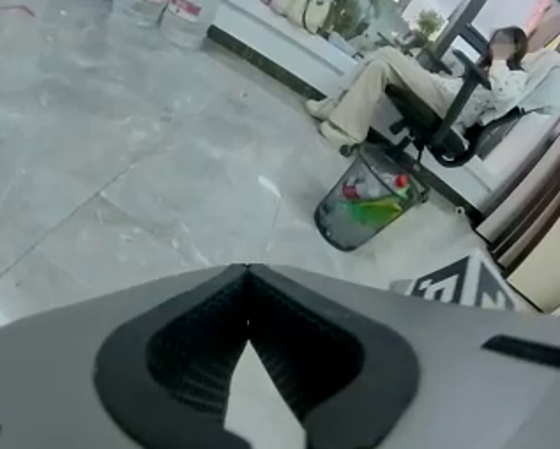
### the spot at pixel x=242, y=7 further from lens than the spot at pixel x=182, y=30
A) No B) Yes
B

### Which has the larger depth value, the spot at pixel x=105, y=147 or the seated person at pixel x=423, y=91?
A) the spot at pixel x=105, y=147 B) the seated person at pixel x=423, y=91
B

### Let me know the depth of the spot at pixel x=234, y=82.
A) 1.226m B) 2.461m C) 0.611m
A

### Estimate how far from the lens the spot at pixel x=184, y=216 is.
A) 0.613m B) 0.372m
A

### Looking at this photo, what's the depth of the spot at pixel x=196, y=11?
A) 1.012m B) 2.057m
A

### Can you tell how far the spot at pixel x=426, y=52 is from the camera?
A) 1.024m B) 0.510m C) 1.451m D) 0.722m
C

